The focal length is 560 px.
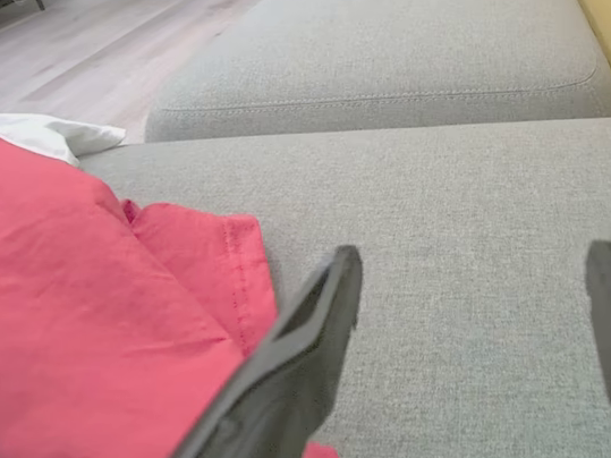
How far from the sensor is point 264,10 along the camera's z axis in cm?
88.1

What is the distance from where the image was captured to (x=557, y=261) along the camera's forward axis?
10.04 inches

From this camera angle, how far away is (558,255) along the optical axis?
0.26 meters

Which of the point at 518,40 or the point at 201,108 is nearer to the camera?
the point at 518,40

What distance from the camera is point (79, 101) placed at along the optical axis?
1.84m

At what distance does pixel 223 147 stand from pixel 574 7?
55.7cm

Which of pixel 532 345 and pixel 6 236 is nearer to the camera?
pixel 532 345

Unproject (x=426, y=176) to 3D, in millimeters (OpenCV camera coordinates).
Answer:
(76, -34, 351)

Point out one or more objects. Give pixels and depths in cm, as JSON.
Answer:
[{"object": "garment", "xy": [67, 307], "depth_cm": 26.1}]

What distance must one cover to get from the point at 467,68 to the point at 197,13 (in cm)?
218.8

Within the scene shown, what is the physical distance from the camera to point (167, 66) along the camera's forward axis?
1.98 meters

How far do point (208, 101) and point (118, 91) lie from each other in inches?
50.88

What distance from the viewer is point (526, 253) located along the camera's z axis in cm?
26.5

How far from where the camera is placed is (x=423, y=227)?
304 millimetres

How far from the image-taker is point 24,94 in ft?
6.56

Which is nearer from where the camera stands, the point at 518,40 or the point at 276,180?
the point at 276,180

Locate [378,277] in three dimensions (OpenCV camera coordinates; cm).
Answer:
(3.5, 2.4, 27.9)

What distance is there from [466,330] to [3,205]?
0.752ft
